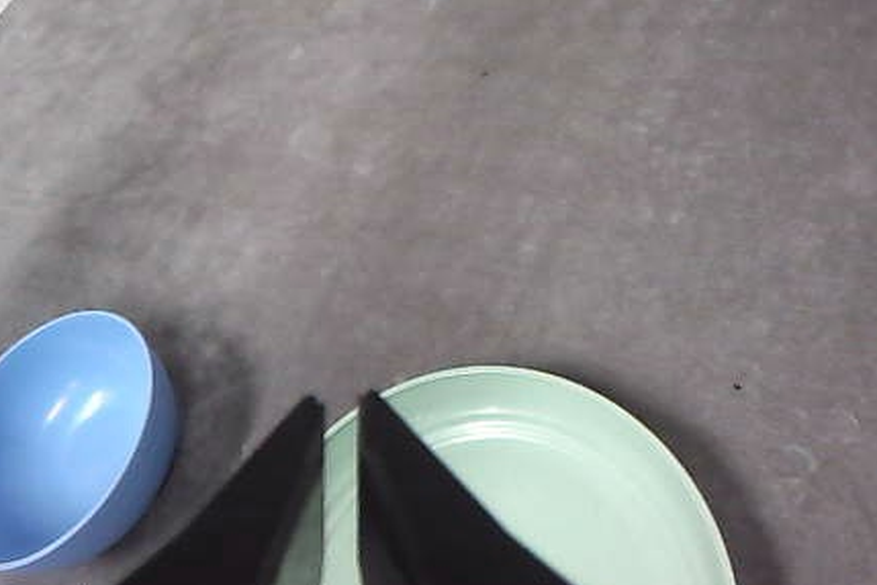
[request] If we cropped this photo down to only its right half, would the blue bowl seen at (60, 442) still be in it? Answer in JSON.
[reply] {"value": "no"}
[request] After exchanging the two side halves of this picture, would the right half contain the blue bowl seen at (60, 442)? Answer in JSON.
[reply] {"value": "yes"}
